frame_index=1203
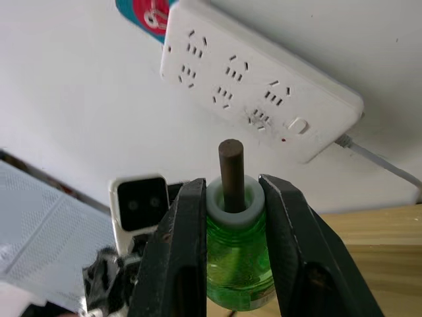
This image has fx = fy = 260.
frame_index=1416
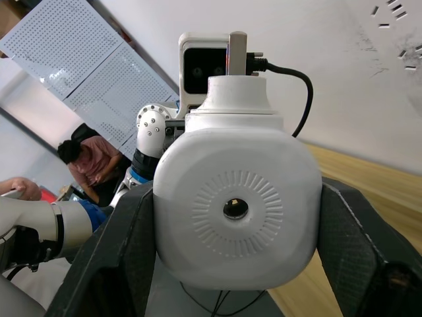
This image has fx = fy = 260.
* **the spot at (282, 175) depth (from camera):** 8cm
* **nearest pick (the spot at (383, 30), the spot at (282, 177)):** The spot at (282, 177)
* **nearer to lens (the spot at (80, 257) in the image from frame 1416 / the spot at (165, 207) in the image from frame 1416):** The spot at (80, 257) in the image from frame 1416
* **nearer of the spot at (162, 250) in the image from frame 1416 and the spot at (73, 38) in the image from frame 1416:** The spot at (162, 250) in the image from frame 1416
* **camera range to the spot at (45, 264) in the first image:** 95cm
